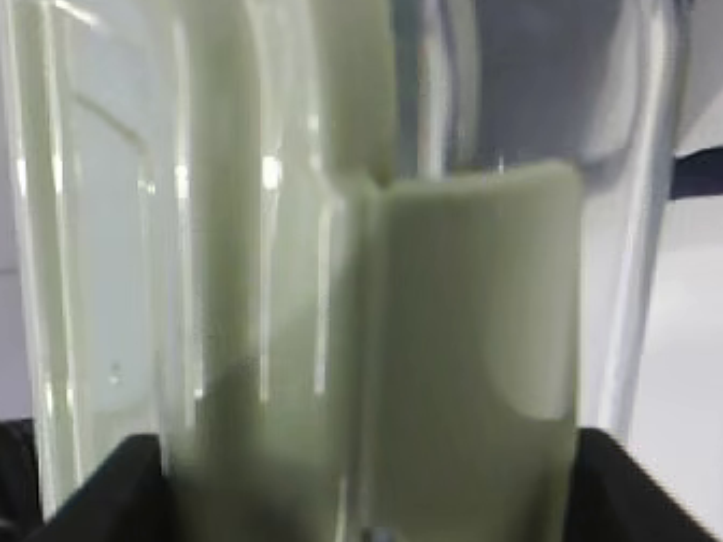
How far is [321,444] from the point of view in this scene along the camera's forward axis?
94 millimetres

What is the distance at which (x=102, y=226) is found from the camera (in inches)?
5.25

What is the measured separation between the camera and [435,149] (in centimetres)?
8.9

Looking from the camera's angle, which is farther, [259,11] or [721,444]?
[721,444]

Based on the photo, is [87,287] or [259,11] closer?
[259,11]

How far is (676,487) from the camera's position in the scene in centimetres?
39.2

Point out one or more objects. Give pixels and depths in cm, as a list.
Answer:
- box (366,452): 9.3 cm

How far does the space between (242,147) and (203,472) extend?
35 millimetres

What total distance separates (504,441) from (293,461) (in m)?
0.020

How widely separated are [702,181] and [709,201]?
59 millimetres

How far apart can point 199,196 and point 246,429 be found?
0.074 feet

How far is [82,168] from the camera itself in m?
0.135

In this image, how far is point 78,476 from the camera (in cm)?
15.5

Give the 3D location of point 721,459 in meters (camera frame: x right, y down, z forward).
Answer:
(0.129, 0.067, 0.377)

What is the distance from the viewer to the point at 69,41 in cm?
12.8

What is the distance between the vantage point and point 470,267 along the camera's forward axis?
89mm

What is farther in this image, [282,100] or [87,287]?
[87,287]

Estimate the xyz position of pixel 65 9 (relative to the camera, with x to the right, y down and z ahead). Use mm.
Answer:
(-35, -31, 126)
